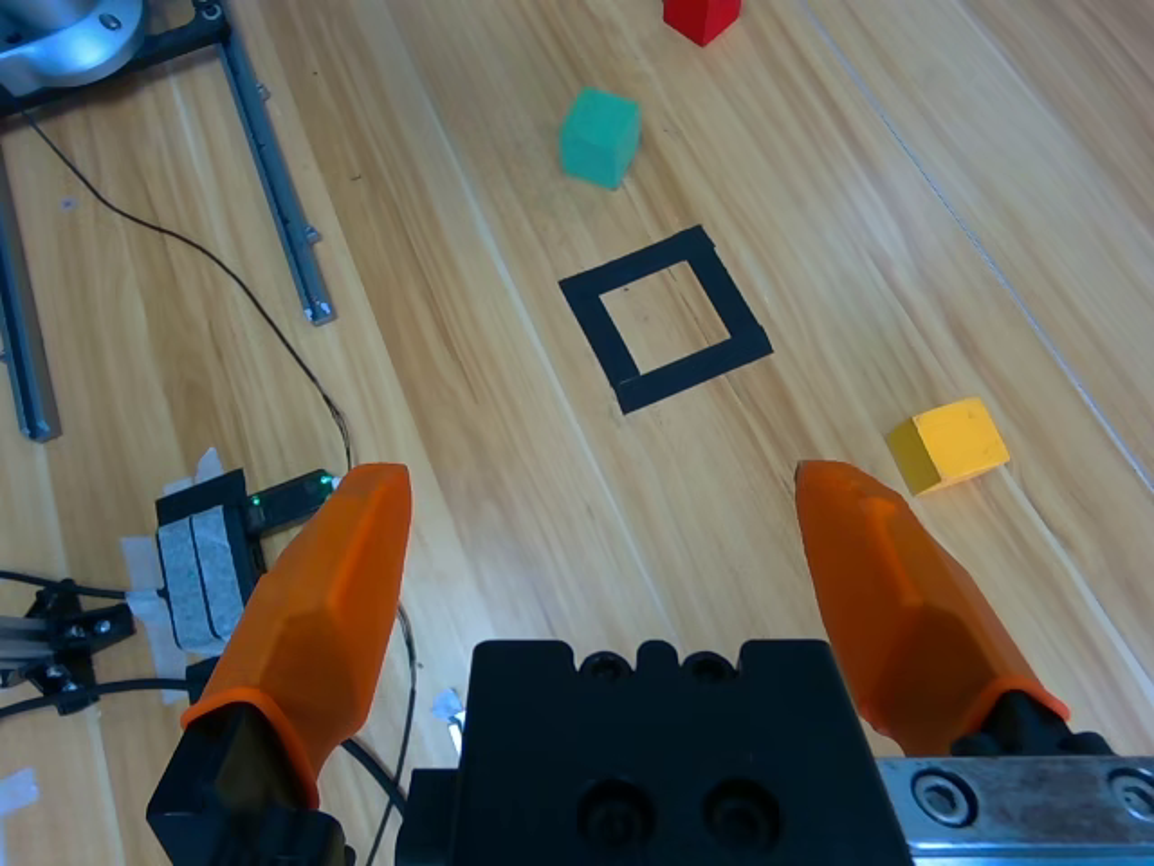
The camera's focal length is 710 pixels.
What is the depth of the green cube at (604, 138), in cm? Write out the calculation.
Physical size ≈ 4.9 cm
Opposite edges: (565, 124), (634, 150)
Apparent size = sqrt((634 - 565)^2 + (150 - 124)^2) = 74 px
Distance = focal length * physical size / apparent size = 710 * 4.9 / 74 = 47.0 cm
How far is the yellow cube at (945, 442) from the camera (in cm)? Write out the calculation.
Physical size ≈ 4.0 cm
Opposite edges: (933, 411), (961, 481)
Apparent size = sqrt((961 - 933)^2 + (481 - 411)^2) = 75 px
Distance = focal length * physical size / apparent size = 710 * 4.0 / 75 = 37.9 cm
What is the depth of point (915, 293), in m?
0.445
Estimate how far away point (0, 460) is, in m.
0.442
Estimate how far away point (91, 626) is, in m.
0.395
